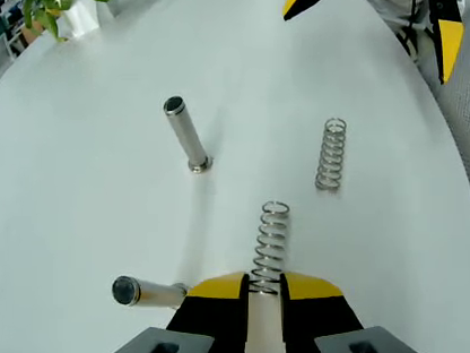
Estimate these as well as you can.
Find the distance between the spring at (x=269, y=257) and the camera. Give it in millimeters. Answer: Around 126 millimeters.
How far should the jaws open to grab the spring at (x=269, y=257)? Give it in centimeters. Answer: Around 1.7 centimeters.
